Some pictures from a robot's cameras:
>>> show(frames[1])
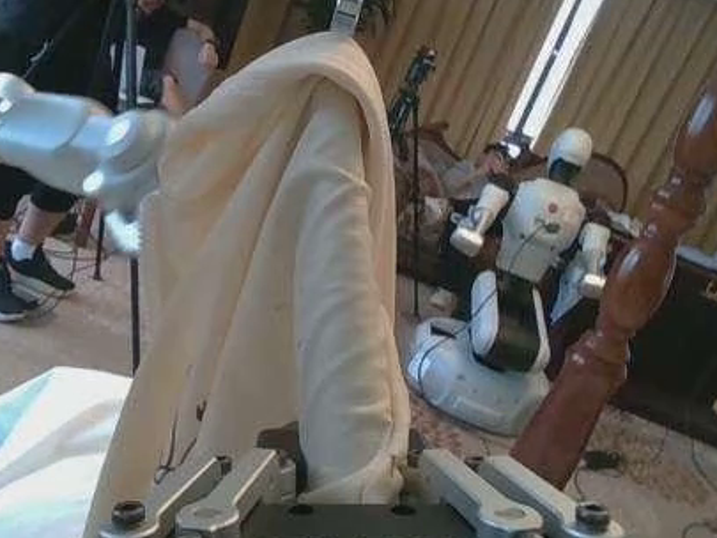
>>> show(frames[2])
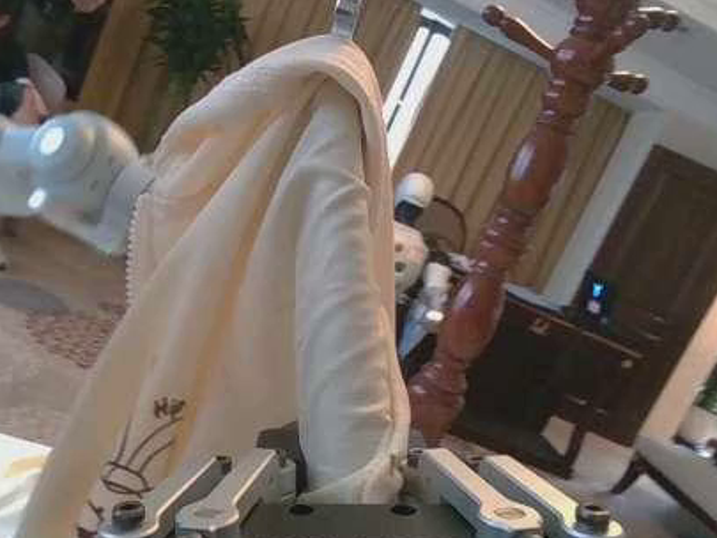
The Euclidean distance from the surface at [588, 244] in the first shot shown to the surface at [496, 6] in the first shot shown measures 262 centimeters.
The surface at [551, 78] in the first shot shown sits 486 centimeters from the camera.
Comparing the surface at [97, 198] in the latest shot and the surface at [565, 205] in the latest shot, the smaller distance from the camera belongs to the surface at [97, 198] in the latest shot.
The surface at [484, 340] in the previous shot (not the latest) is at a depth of 254 centimeters.
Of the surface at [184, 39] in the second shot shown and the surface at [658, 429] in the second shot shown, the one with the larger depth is the surface at [658, 429] in the second shot shown.
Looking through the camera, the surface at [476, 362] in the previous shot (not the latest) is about 259 centimeters away.
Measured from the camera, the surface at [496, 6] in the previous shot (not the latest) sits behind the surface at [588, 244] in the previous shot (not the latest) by 201 centimeters.
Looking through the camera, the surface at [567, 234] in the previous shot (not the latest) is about 273 centimeters away.
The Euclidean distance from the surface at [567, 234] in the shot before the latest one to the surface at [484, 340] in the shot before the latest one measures 56 centimeters.
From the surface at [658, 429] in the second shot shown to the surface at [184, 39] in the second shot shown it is 428 centimeters.
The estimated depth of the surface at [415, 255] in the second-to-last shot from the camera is 383 centimeters.
